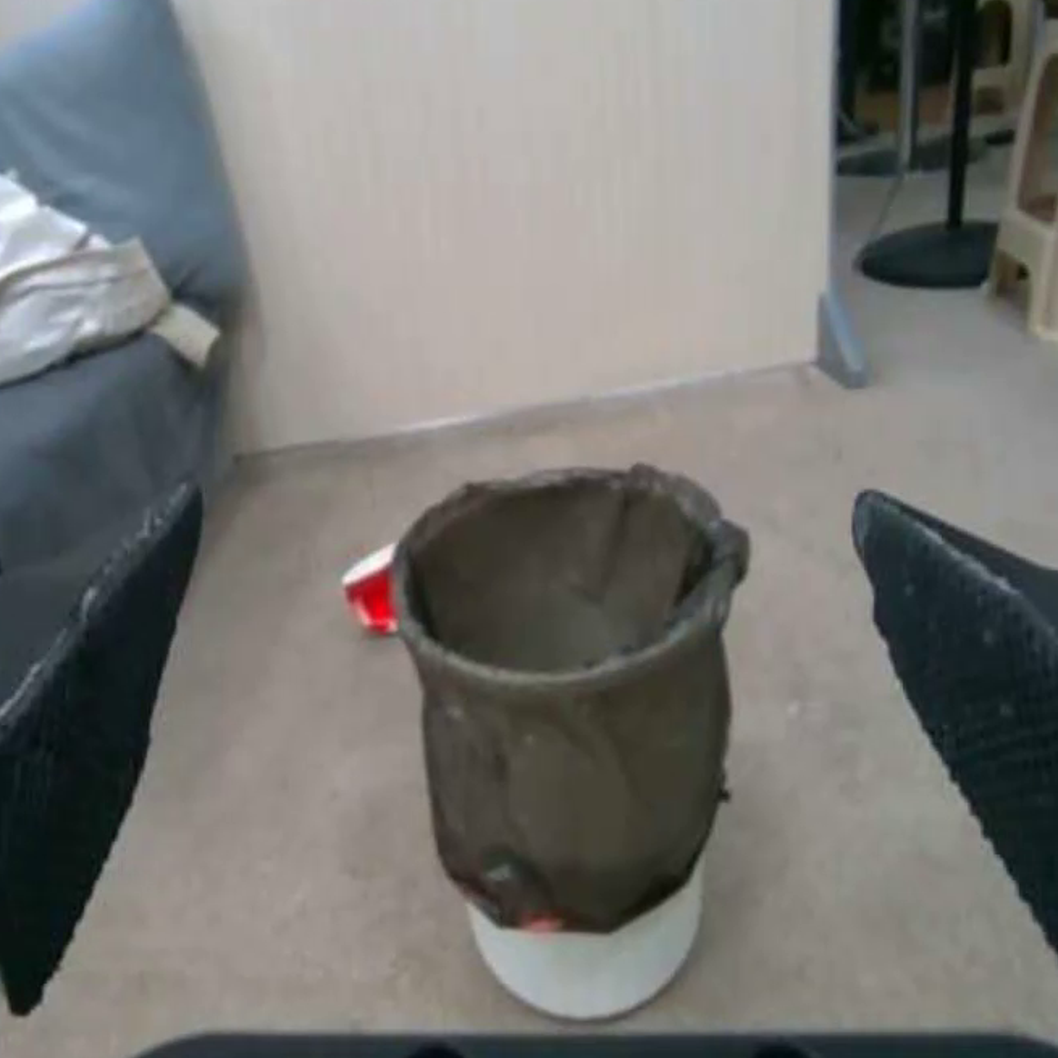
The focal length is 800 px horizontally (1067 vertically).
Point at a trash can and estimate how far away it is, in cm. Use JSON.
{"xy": [564, 596], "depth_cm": 71.0}
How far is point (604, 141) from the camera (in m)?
1.449
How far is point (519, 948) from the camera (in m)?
0.568
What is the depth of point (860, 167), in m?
2.925
